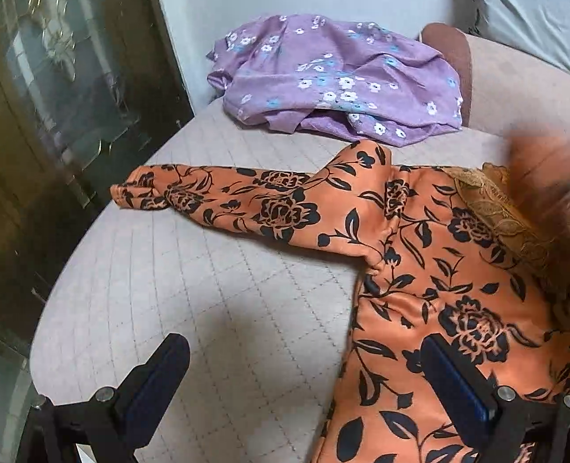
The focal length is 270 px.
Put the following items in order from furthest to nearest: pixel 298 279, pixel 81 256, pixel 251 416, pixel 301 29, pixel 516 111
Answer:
pixel 301 29 → pixel 516 111 → pixel 81 256 → pixel 298 279 → pixel 251 416

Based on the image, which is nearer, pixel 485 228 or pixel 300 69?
pixel 485 228

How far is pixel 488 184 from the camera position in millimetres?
290

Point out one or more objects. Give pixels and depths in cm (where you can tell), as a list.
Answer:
- dark glass-fronted cabinet [37,129]
- crumpled purple flowered garment [339,80]: 39.2 cm
- grey cushion [539,10]
- quilted pinkish sofa seat [215,307]: 24.5 cm

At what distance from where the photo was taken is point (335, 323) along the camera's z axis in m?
0.218

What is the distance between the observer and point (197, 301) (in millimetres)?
251

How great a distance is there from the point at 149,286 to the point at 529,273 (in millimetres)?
423

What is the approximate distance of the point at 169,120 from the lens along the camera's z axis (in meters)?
0.925

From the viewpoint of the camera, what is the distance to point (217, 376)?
0.646 ft

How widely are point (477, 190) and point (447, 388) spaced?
31.0cm

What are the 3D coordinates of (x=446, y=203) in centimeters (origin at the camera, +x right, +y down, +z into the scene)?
(19.3, -3.7, 28.7)

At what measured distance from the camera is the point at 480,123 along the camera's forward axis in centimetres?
45.7

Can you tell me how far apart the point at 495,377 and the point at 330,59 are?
583 mm

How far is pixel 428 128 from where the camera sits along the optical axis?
415 millimetres

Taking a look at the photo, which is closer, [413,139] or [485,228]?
[485,228]

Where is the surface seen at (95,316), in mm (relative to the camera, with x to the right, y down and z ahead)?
(-226, 93, 254)

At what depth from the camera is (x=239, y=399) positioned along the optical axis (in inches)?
7.14

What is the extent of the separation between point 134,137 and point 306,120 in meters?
0.673
